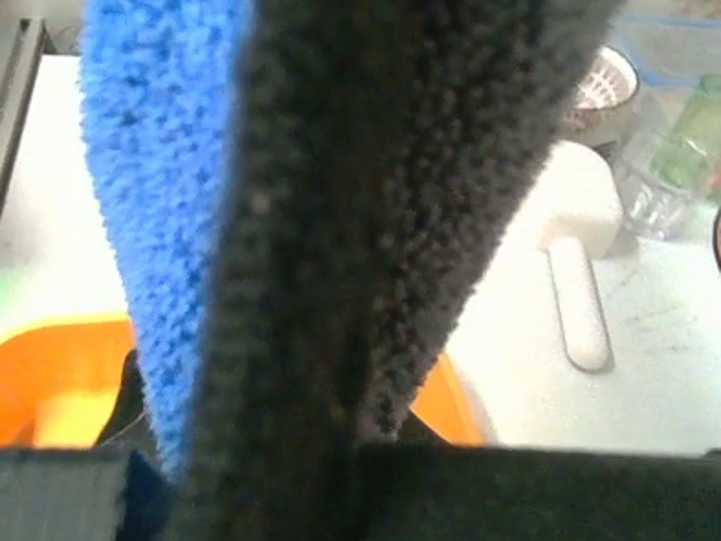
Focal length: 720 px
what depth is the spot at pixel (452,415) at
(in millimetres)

365 mm.

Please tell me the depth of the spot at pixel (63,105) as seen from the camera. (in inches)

21.3 in.

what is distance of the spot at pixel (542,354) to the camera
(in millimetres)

478 mm.

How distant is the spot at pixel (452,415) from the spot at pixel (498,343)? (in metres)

0.123 m.

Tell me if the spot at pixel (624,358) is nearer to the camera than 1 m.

Yes.

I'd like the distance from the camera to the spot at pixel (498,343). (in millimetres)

477 mm.

